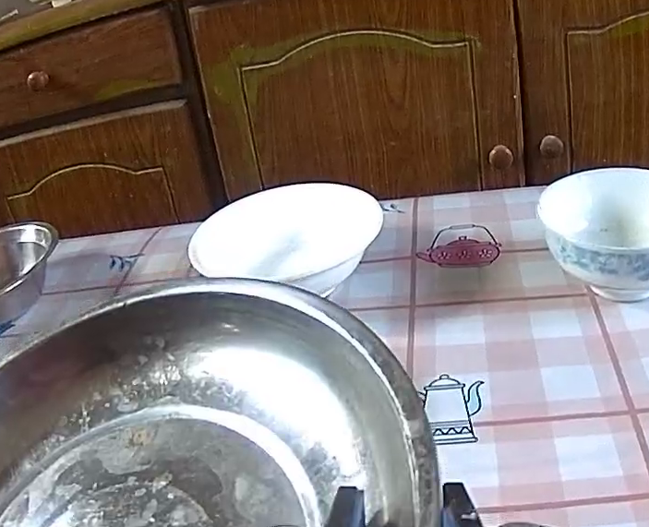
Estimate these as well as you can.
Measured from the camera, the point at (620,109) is twenty-nine inches away.
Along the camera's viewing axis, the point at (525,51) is twenty-eight inches out.
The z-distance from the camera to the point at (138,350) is nine inches.
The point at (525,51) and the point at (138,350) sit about twenty-five inches from each other.
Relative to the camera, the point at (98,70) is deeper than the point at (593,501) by twenty inches.
